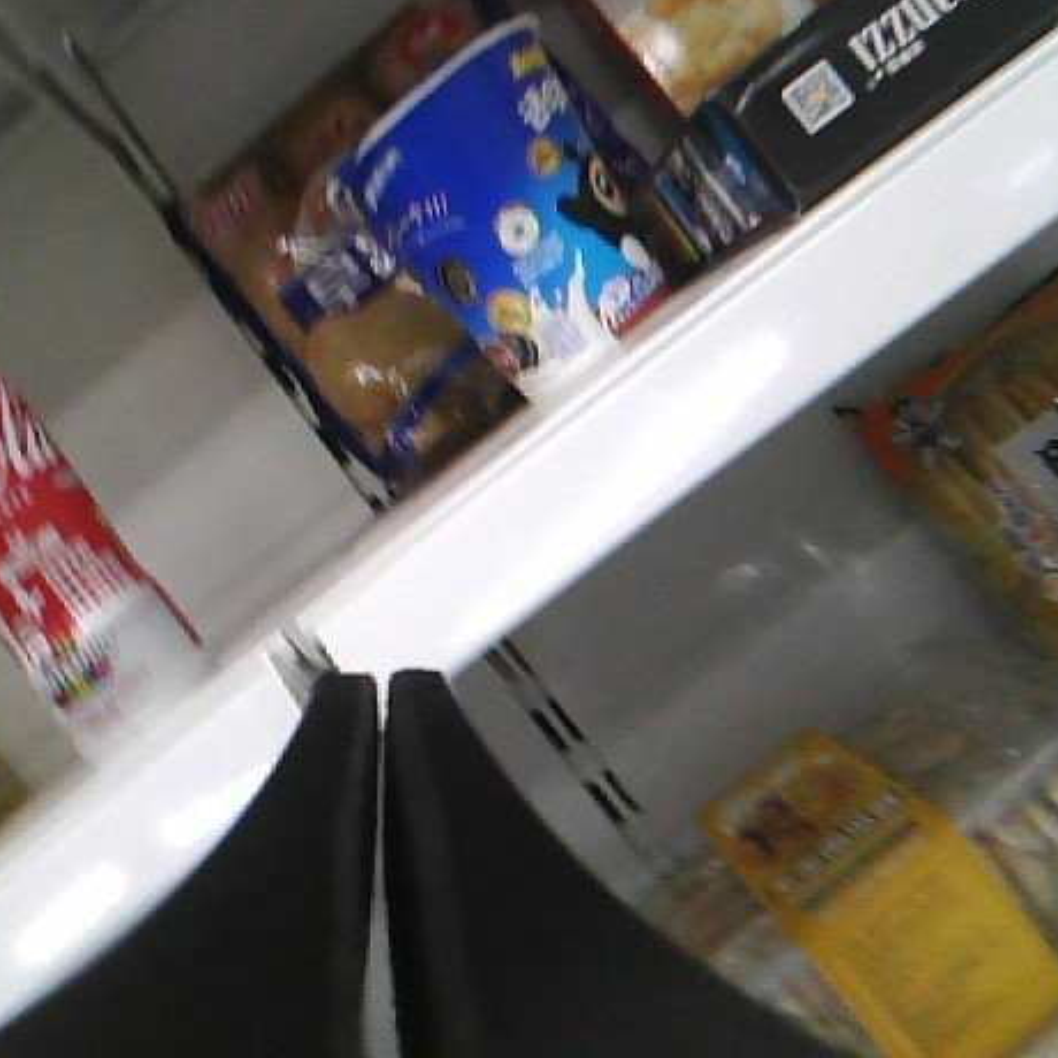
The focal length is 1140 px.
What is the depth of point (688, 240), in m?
0.394
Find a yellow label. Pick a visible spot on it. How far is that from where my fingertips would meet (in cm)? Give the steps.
Where the fingertips would meet: at (379, 749), depth ≈ 12.0 cm
Yellow label: at (907, 918), depth ≈ 41.4 cm
Forward = object depth − fingertip depth = 41.4 − 12.0 = 29.4 cm
Right of the fingertips ≈ 19.0 cm
Down from the fingertips ≈ 13.4 cm
Distance = √(forward² + right² + down²) = √(29.4² + 19.0² + 13.4²) = 37.5 cm
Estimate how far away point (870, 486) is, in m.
0.615
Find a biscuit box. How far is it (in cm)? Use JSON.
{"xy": [886, 56], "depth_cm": 28.0}
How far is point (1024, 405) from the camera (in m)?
0.555
